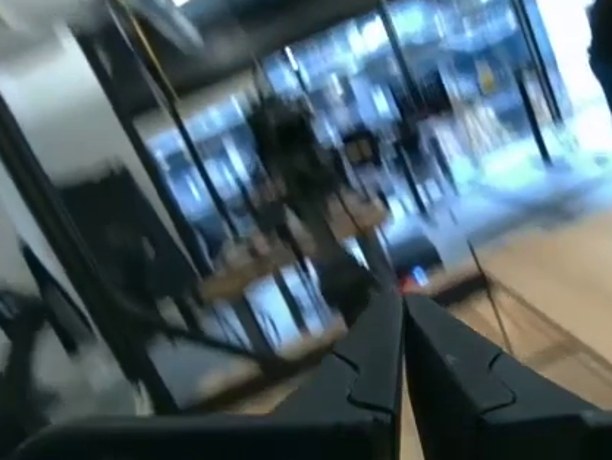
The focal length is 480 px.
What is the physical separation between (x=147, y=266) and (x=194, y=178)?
1.640 meters

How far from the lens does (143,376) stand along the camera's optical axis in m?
0.808

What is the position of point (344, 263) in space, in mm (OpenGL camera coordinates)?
(65, -56, -786)

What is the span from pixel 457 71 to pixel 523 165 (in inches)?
40.11

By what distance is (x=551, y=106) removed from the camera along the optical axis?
12.677 feet

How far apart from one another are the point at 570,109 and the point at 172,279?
11.690 feet

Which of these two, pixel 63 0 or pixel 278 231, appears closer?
pixel 278 231

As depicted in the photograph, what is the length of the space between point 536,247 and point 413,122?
3620 millimetres

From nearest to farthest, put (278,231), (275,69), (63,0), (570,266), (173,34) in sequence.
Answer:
(570,266) < (278,231) < (63,0) < (173,34) < (275,69)

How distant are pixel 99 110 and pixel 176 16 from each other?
80.5 centimetres

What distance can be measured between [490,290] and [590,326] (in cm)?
46.4

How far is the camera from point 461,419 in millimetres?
66

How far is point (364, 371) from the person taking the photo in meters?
0.067

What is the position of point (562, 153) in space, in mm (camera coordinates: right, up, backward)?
(2269, 676, -3957)

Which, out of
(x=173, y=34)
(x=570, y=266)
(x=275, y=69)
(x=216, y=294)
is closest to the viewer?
(x=570, y=266)

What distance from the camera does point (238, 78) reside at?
3.625 metres

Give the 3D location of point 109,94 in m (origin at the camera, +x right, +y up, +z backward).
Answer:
(-1.317, 0.915, -3.404)

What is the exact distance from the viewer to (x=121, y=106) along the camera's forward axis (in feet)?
11.253

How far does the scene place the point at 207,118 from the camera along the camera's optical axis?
141.73 inches

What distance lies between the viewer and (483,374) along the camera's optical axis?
0.066 meters

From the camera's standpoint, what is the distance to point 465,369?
2.64 inches

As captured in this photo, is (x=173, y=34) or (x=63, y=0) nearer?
(x=63, y=0)

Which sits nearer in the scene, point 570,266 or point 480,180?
point 570,266
